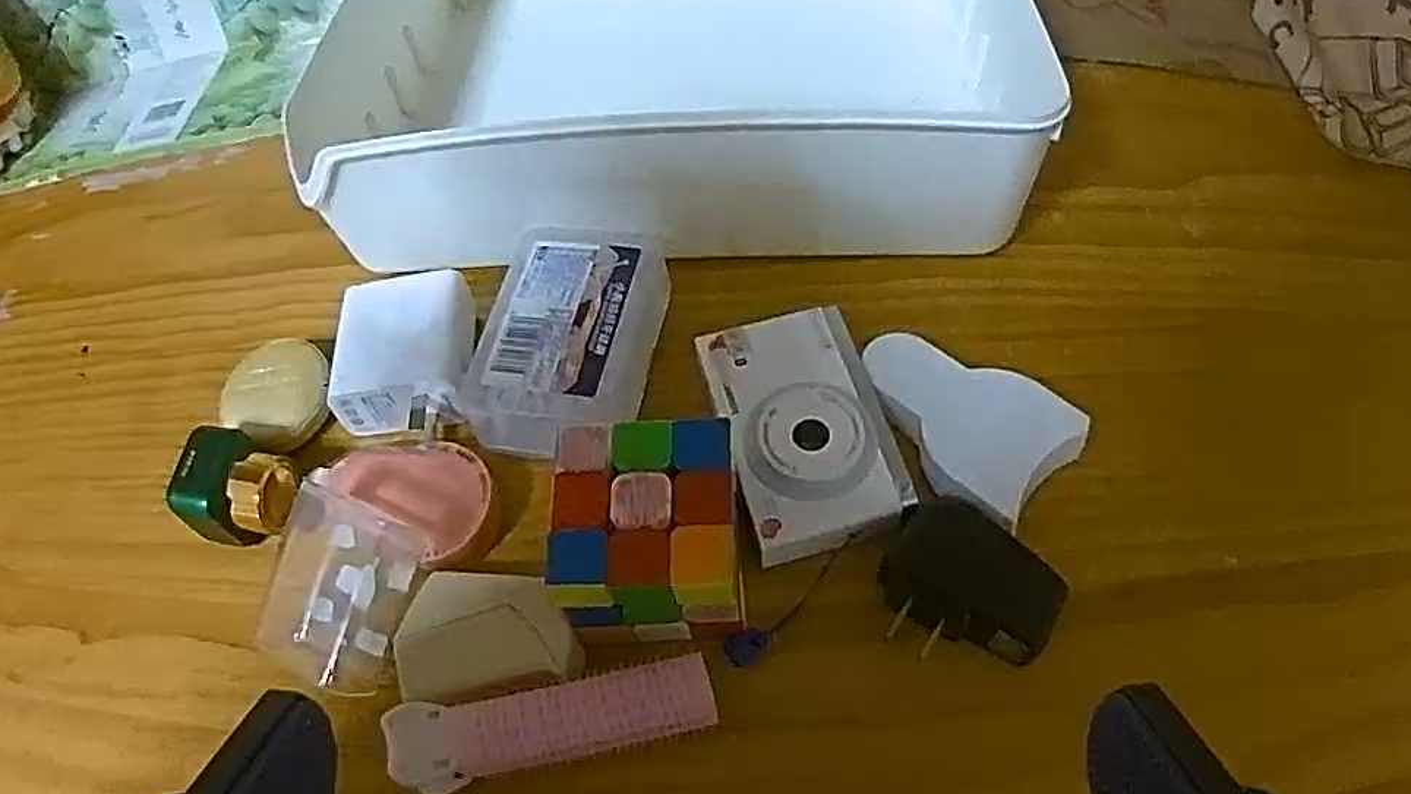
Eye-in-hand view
If the black plug adapter were slid sideways to the nearer side edge of the photo, which edge would it reach, right or left?
=> right
If the black plug adapter were knocked straight sideways toward the closer of the photo's left and right edges, which edge would it head for, left or right?
=> right
If you spun the picture half a turn, which of the black plug adapter or the pink comb would sit higher in the frame?
=> the pink comb
